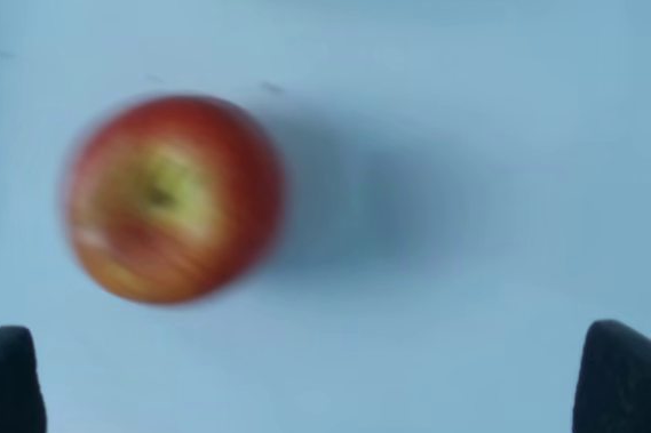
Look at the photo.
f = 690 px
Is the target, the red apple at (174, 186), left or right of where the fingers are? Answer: The answer is left.
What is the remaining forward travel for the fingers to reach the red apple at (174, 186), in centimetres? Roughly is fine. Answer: About 10 centimetres.
